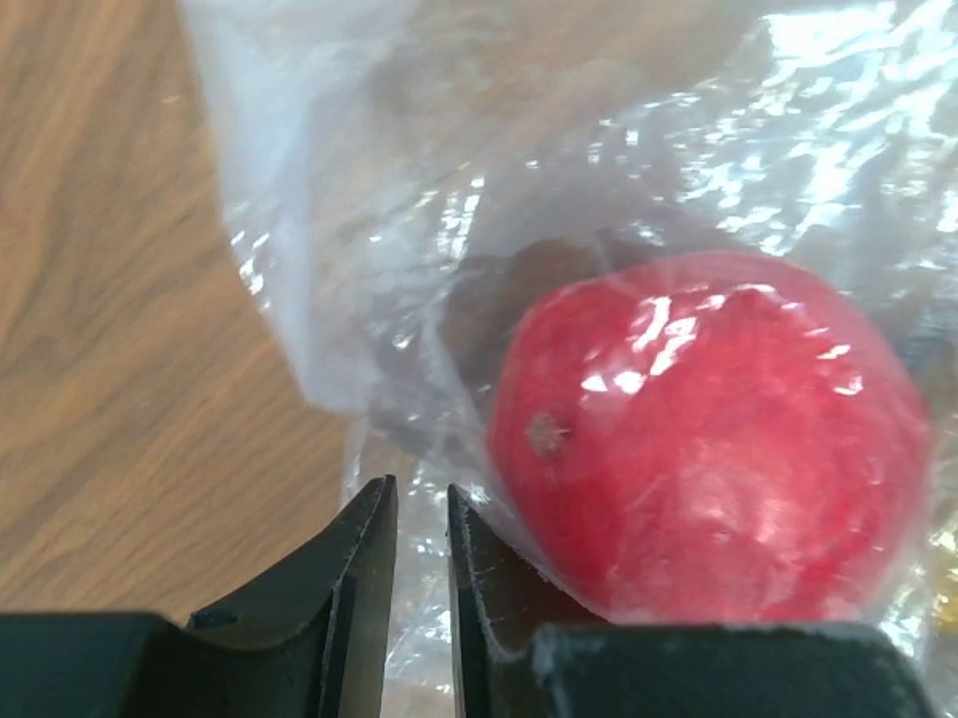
<question>Work out how far left or right the red fruit is from the claw. In cm, please. A rough figure will do.</question>
<answer>5 right</answer>
